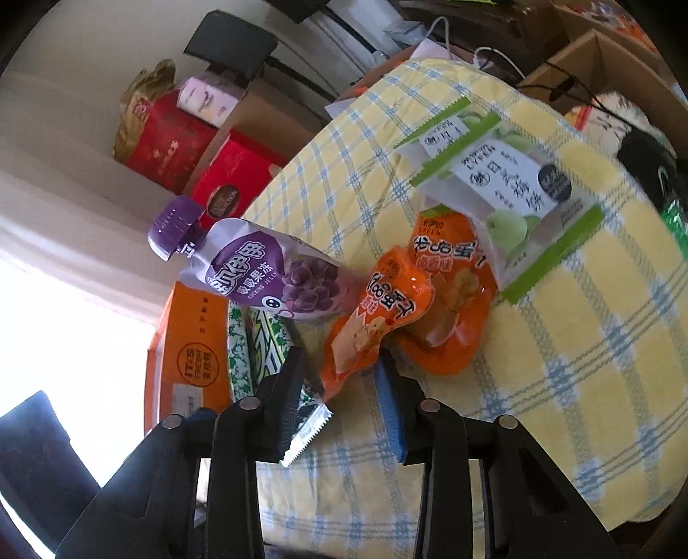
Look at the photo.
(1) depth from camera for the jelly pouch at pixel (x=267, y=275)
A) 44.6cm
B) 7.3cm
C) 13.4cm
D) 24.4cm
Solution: C)
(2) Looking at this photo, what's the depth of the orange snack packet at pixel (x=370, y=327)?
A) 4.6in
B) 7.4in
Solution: A)
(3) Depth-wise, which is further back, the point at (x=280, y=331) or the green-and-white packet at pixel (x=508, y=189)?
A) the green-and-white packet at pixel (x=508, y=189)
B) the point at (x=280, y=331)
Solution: B)
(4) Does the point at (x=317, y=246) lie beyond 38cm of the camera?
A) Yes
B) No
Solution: B)
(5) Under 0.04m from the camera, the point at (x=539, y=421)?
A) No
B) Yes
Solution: A)
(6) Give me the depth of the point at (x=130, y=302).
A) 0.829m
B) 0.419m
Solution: B)
